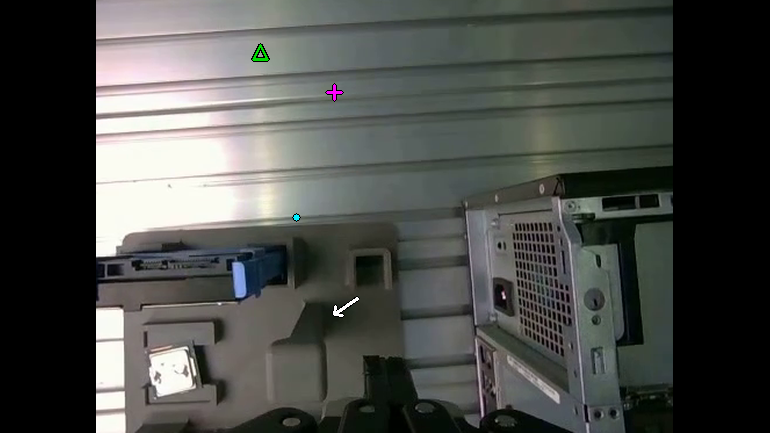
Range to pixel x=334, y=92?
~374 mm.
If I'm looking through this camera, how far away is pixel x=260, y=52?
~370 mm.
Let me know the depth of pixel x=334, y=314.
~364 mm.
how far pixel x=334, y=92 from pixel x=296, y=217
~108 mm.
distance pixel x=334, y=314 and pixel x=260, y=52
~222 mm.
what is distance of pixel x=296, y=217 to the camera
~370 mm.
